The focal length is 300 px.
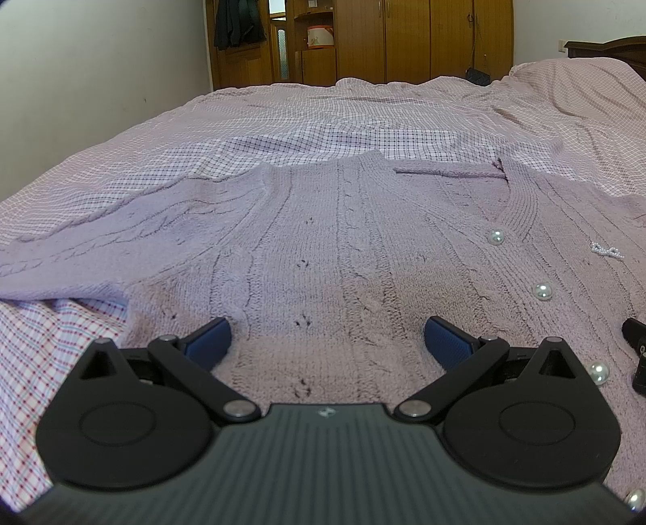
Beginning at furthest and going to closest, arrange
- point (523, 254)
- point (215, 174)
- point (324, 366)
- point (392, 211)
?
point (215, 174) → point (392, 211) → point (523, 254) → point (324, 366)

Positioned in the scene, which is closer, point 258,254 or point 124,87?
point 258,254

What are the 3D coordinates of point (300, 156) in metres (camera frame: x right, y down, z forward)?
(-0.031, -0.122, 0.362)

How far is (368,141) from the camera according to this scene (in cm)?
39.8

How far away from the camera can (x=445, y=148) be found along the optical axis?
36.5 cm

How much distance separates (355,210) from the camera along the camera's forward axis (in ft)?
0.786

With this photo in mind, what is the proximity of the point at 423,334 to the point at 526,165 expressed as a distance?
30.9 centimetres

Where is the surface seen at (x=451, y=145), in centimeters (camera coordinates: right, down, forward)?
(17.5, -14.9, 37.0)

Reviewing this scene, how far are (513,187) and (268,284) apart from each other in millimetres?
282

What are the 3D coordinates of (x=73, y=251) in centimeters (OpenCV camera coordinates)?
(-23.0, -0.2, 20.0)

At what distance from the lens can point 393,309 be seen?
0.505ft

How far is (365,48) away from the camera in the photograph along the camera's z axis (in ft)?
6.995

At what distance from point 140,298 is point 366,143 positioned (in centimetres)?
35.0

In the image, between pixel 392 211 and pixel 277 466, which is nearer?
pixel 277 466

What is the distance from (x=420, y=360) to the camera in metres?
0.128

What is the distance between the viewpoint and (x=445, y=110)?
694 millimetres

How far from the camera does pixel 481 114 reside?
2.148ft

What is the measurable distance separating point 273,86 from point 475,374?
4.956 ft

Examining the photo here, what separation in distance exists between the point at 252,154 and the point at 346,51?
243.6 cm

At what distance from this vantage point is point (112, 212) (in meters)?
0.249

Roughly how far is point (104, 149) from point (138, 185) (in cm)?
43.2

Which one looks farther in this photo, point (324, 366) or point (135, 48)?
point (135, 48)

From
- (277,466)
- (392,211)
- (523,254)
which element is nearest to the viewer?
(277,466)
